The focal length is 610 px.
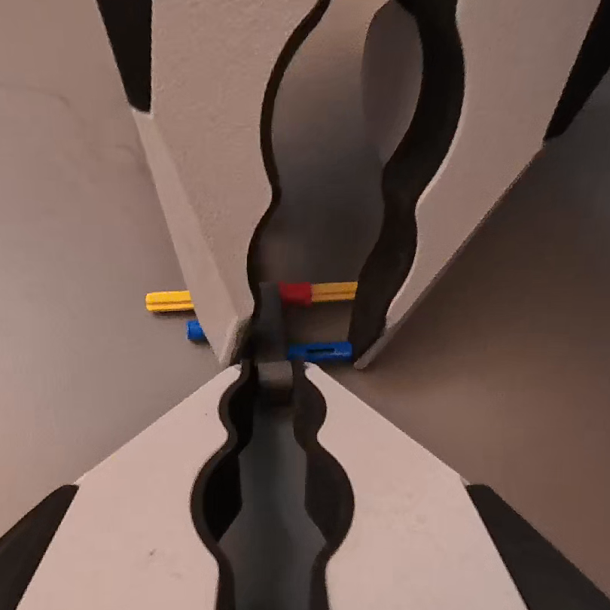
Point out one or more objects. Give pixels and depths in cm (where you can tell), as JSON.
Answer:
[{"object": "yellow axle", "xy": [331, 289], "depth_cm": 16.4}, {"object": "short grey Lego beam", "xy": [276, 335], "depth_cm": 15.4}, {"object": "blue pin", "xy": [321, 350]}]

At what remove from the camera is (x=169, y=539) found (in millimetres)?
79

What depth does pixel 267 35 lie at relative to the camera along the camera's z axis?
10.1 cm

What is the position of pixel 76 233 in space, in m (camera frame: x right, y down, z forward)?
(-0.060, -0.016, 0.161)

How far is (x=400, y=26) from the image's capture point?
147 mm

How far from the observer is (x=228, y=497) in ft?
0.326

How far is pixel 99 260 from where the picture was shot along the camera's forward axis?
159 mm

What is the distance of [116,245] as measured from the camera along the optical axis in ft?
0.531

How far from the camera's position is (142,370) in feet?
0.490

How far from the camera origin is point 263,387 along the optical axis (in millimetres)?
148
